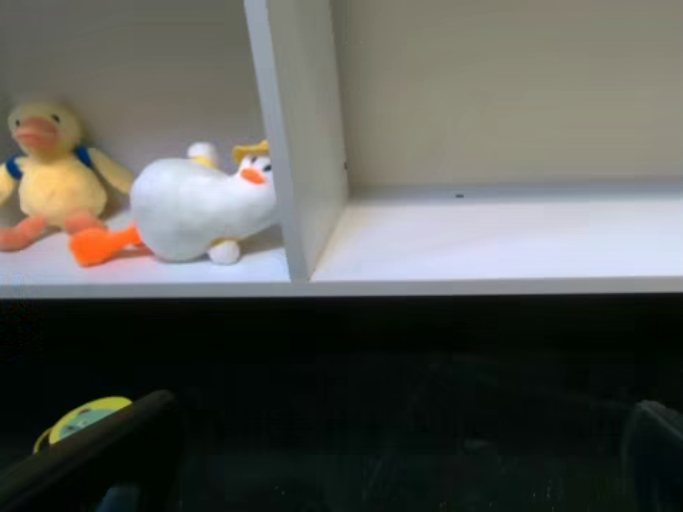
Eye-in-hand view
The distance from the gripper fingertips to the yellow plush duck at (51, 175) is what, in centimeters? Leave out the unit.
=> 43.7
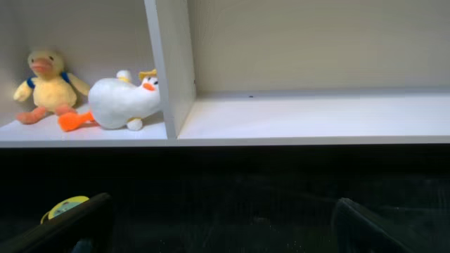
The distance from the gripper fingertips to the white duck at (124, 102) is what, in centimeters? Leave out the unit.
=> 27.0
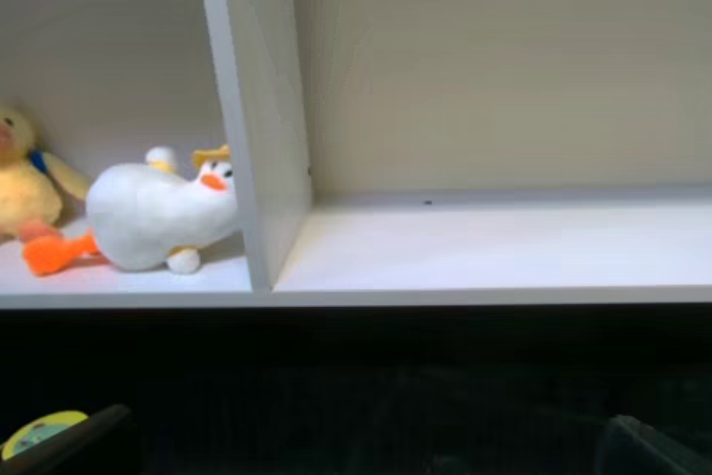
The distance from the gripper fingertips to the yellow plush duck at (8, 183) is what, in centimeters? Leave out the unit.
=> 43.6
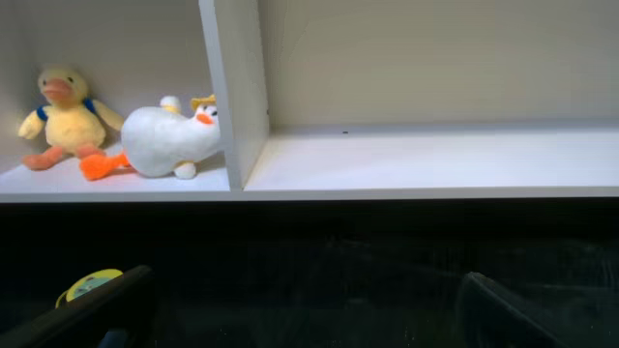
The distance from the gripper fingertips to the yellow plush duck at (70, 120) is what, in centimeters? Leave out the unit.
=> 43.6
